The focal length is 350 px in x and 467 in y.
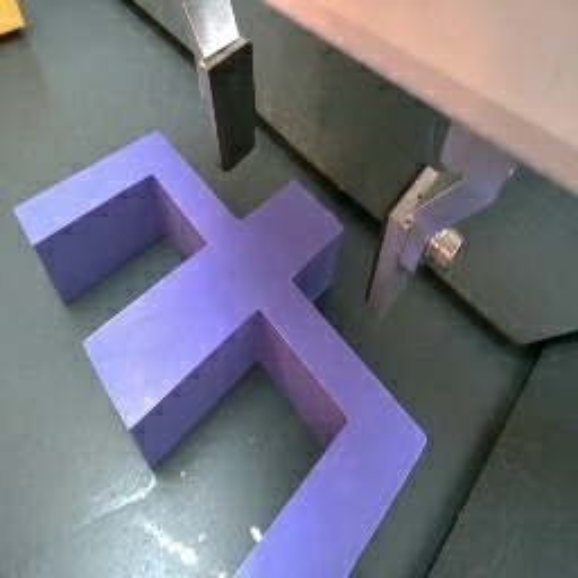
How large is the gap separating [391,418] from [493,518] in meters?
0.042

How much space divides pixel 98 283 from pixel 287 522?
0.399ft

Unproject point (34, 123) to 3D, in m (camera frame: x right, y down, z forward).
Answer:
(-0.153, -0.077, 0.215)

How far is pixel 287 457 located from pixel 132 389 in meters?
0.060

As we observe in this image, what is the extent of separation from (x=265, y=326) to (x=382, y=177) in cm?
9.6

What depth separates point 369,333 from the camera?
0.162m

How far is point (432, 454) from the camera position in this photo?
13.8 cm

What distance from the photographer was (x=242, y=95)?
0.158 metres

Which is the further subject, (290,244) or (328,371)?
(290,244)

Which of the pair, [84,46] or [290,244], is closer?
[290,244]

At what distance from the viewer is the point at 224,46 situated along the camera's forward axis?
145 mm

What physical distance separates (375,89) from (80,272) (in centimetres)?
16.0

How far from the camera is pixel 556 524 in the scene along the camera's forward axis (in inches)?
4.11

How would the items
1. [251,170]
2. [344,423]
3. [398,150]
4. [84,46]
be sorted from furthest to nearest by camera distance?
[84,46], [251,170], [398,150], [344,423]

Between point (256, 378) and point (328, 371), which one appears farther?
point (256, 378)

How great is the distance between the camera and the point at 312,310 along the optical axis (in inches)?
5.08

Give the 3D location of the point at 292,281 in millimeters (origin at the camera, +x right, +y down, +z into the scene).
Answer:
(4, -2, 137)

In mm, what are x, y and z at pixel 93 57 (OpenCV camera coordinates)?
(-138, -127, 255)

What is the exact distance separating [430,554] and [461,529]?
1.4cm

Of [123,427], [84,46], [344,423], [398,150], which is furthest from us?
[84,46]

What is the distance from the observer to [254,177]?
0.676 feet

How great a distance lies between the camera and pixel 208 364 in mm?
121

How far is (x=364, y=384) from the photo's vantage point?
0.117m
